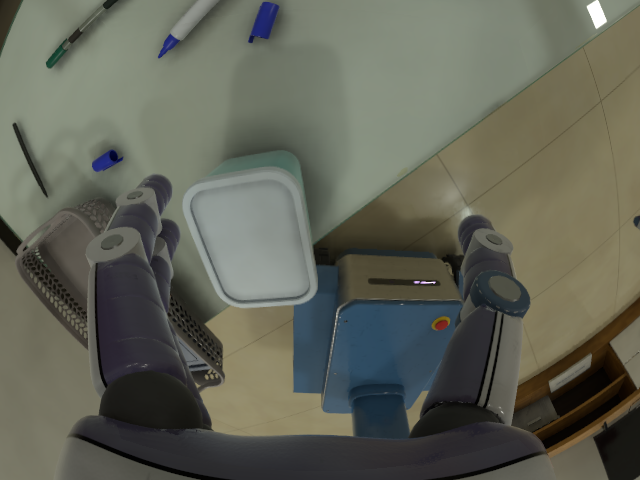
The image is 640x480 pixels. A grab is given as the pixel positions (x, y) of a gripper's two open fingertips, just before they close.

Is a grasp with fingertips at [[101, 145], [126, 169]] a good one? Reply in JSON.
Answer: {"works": true}

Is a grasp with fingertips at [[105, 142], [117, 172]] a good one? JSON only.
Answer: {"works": true}

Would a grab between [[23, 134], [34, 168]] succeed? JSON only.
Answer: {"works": false, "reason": "too_narrow"}

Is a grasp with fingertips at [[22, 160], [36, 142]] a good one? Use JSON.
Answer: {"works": true}

